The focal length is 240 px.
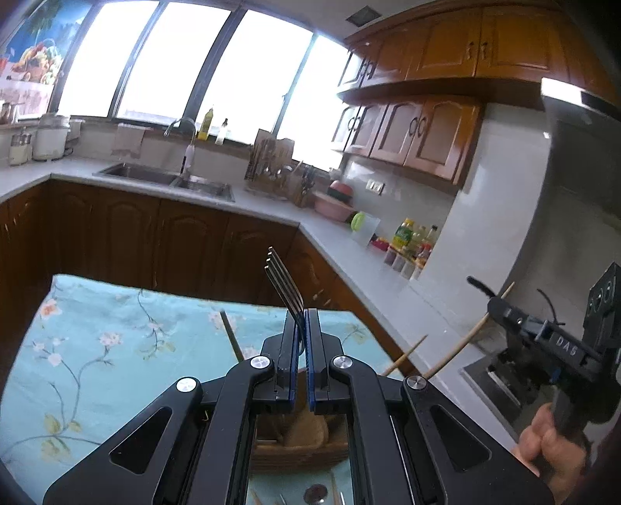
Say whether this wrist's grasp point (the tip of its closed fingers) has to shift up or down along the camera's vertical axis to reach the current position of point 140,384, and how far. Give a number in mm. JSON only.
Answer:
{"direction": "down", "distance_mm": 154}

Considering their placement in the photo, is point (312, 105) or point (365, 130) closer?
point (365, 130)

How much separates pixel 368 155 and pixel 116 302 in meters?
1.296

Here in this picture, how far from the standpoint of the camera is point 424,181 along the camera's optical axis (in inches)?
42.32

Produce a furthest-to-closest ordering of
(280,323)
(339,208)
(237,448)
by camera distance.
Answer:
(339,208) > (280,323) > (237,448)

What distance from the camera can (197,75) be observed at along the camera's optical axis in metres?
1.241

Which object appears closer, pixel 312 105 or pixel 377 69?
pixel 377 69

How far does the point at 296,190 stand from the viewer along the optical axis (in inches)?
61.06

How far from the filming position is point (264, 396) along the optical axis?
0.210ft

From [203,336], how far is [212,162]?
1.345m

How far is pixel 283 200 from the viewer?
5.110ft

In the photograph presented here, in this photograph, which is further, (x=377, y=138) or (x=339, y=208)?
(x=339, y=208)

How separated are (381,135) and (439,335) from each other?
3.367ft

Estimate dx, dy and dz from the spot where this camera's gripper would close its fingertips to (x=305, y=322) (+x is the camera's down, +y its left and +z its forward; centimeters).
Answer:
(-0.4, -0.3, -2.5)

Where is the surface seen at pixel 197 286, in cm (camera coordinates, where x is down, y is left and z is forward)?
(16.8, 54.7, 120.6)

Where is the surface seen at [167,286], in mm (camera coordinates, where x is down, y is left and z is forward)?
(169, 707, 1143)

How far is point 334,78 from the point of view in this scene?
4.950 feet

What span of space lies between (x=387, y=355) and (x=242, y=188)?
4.372 feet

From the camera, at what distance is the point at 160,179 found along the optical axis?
120.4 centimetres

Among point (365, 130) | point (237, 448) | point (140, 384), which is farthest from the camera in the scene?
point (365, 130)

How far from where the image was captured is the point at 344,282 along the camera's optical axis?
811 millimetres

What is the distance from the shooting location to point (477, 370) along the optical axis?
45.0cm

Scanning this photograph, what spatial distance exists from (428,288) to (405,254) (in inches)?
8.74

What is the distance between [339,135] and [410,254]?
0.997 meters

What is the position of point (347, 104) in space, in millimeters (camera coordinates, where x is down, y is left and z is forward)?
(-1114, -360, 1492)

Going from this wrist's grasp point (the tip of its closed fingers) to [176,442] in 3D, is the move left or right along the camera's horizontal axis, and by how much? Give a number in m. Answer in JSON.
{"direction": "left", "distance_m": 0.031}

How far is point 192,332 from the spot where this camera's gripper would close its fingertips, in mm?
349
